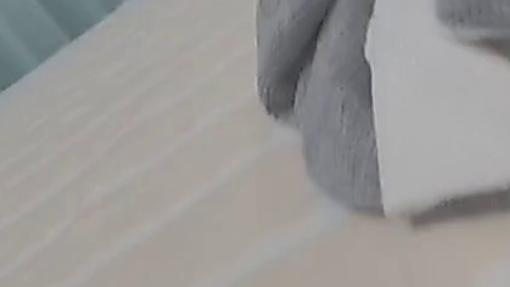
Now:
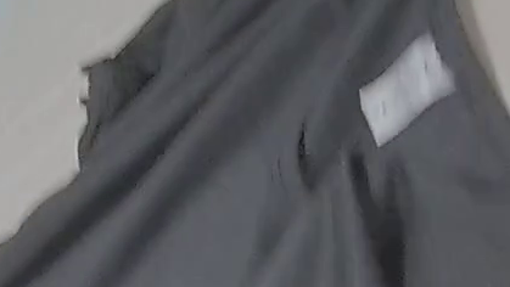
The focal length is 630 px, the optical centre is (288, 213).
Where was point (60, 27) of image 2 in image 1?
out of view
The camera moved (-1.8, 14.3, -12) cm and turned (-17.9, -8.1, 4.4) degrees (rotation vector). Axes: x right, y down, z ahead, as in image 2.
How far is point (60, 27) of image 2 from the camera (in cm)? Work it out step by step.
Same point in image 1: out of view, so can't triangulate
Estimated depth ~ 59.3 cm
